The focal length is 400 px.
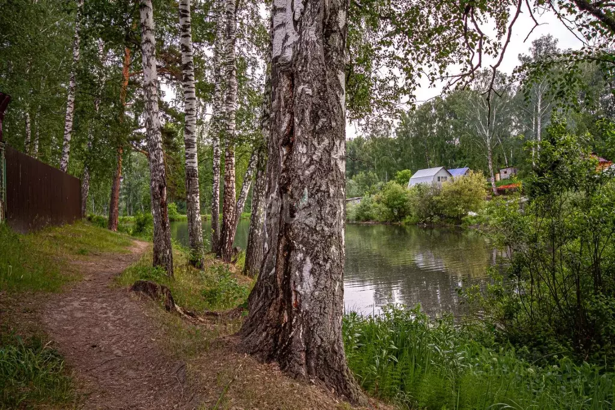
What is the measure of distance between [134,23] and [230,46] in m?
2.23

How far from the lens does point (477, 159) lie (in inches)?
1945

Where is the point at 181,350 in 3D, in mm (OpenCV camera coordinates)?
(-1081, 1249, 3387)

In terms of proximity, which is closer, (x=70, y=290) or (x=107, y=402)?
(x=107, y=402)

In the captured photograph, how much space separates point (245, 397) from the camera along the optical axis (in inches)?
103

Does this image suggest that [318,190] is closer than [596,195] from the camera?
Yes

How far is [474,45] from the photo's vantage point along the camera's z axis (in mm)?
6125

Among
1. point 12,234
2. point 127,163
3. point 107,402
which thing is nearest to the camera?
point 107,402

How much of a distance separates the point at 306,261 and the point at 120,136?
12.4 meters

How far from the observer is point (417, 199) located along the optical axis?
41.3 metres

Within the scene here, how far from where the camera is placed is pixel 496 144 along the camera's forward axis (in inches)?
1839

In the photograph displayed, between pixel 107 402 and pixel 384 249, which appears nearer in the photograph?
pixel 107 402

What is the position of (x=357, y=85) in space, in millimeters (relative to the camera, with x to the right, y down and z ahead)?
(762, -1809, 5965)

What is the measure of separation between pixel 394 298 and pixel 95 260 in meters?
7.94

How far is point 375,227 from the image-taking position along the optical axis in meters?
41.8

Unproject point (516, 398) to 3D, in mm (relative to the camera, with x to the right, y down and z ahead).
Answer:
(1930, 1789, 3648)

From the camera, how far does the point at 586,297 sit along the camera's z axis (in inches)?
261

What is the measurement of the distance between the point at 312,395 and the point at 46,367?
2.07 meters

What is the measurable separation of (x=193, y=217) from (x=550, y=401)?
280 inches

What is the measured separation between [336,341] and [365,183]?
2684 inches

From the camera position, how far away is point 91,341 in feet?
12.7

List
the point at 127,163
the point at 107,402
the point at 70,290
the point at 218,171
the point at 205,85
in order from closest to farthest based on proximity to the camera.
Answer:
the point at 107,402, the point at 70,290, the point at 218,171, the point at 205,85, the point at 127,163

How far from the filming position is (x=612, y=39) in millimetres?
5316
